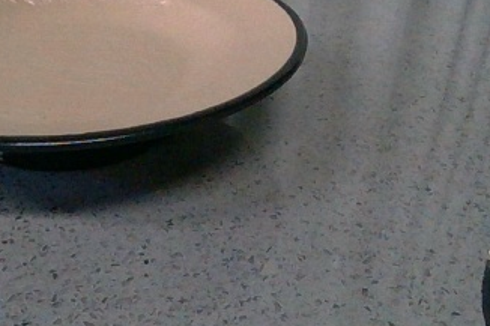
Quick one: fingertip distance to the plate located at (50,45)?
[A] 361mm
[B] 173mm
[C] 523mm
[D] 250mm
D
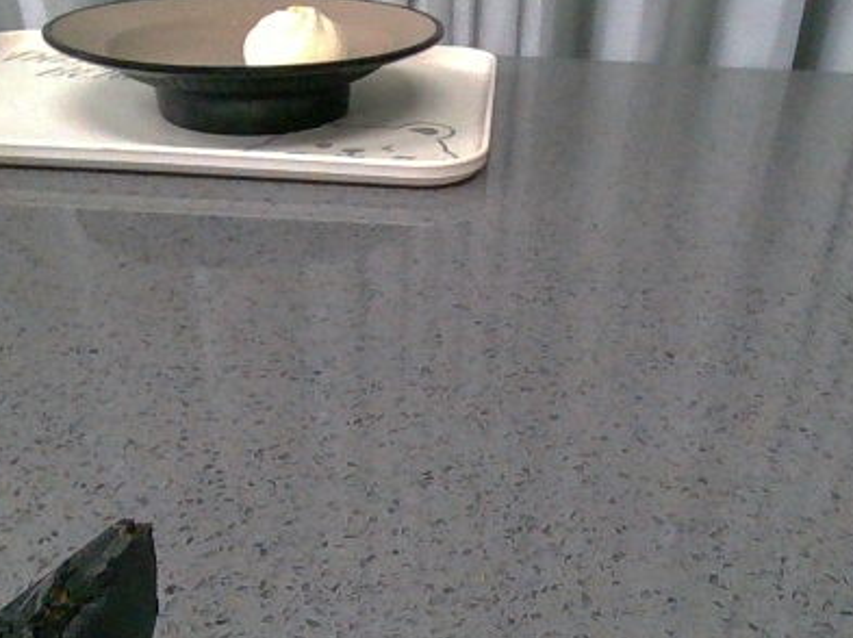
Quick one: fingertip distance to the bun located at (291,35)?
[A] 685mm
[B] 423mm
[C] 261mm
B
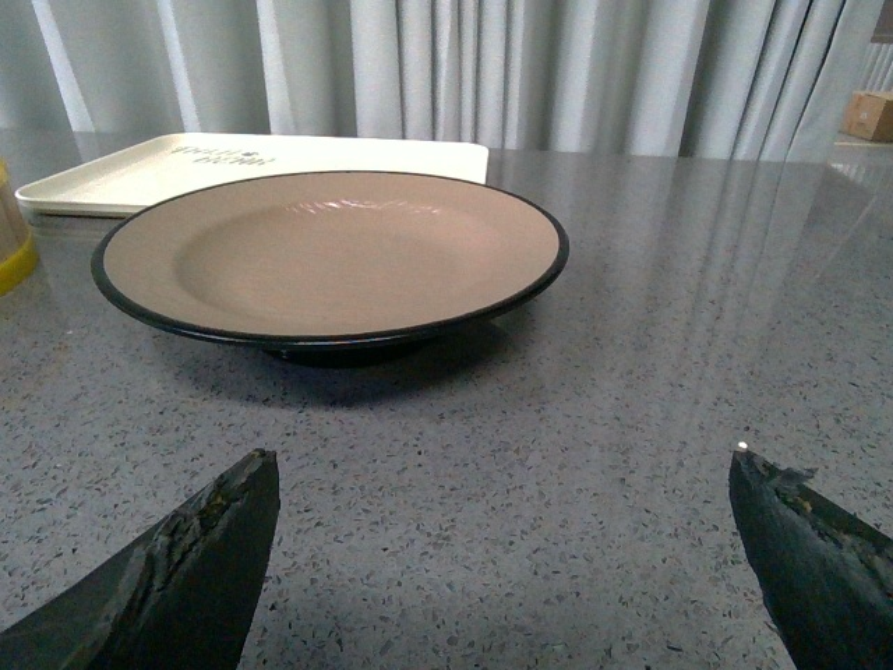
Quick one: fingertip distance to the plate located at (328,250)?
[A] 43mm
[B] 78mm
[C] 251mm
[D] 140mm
C
